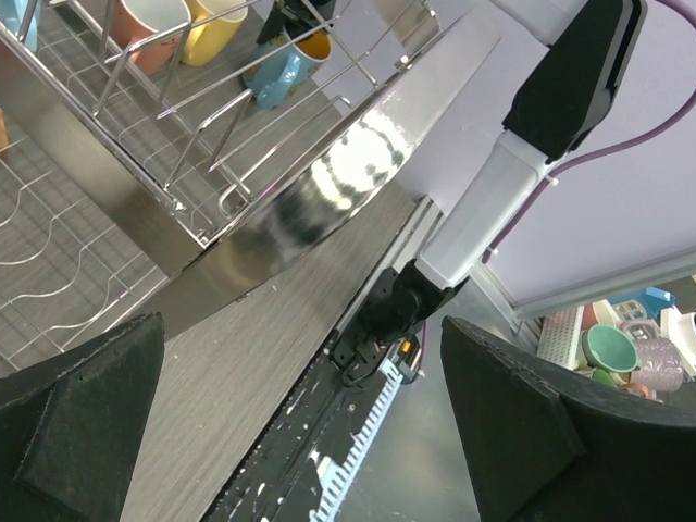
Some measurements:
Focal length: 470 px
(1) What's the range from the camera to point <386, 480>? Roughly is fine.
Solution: About 61 cm.
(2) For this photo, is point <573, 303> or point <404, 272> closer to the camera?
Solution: Pretty sure it's point <404, 272>.
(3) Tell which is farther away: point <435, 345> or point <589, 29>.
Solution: The more distant is point <435, 345>.
